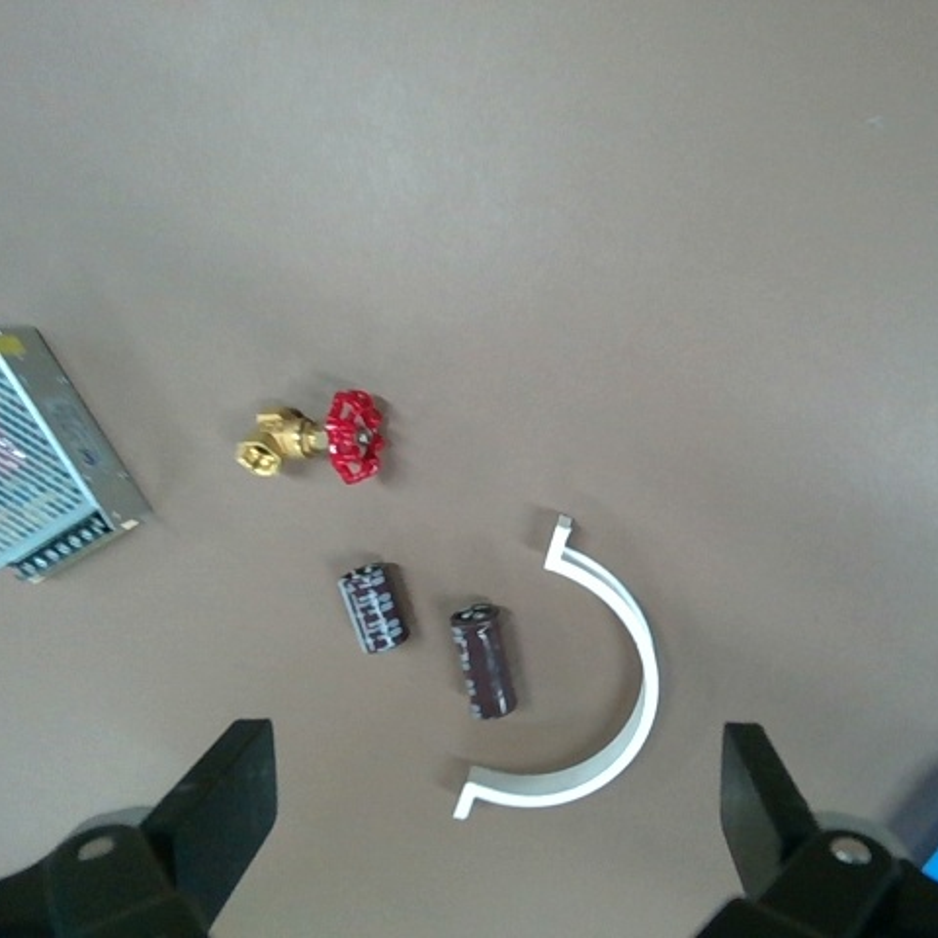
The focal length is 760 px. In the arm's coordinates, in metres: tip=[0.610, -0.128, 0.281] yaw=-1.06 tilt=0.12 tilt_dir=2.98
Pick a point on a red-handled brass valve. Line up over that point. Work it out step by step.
Red-handled brass valve: pixel (335, 438)
Going straight down, the gripper lands at: (562, 497)
Offset right in the picture ≈ -0.116 m
Offset up in the picture ≈ 0.042 m
Picture right, in the arm's axes = (cos(yaw), sin(yaw)) = (cos(-1.06), sin(-1.06)) = (0.489, -0.872)
Picture up, in the arm's axes = (-sin(yaw), cos(yaw)) = (0.872, 0.489)
Move = offset right × picture right + offset up × picture up = -0.116 × (0.489, -0.872) + 0.042 × (0.872, 0.489) = (-0.020, 0.122) m
Goal = tip + move = (0.610, -0.128) + (-0.020, 0.122) = (0.590, -0.006) m
Length of the move = √((-0.020)² + 0.122²) = 0.124 m
Lined up already (within 0.02 m)? 0.124 ≥ 0.02, so no
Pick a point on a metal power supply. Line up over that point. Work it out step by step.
Metal power supply: pixel (24, 479)
Going straight down, the gripper lands at: (562, 497)
Offset right in the picture ≈ -0.309 m
Offset up in the picture ≈ 0.019 m
Picture right, in the arm's axes = (cos(yaw), sin(yaw)) = (cos(-1.06), sin(-1.06)) = (0.489, -0.872)
Picture up, in the arm's axes = (-sin(yaw), cos(yaw)) = (0.872, 0.489)
Move = offset right × picture right + offset up × picture up = -0.309 × (0.489, -0.872) + 0.019 × (0.872, 0.489) = (-0.135, 0.279) m
Goal = tip + move = (0.610, -0.128) + (-0.135, 0.279) = (0.475, 0.151) m
Length of the move = √((-0.135)² + 0.279²) = 0.310 m
Lined up already (within 0.02 m)? 0.310 ≥ 0.02, so no
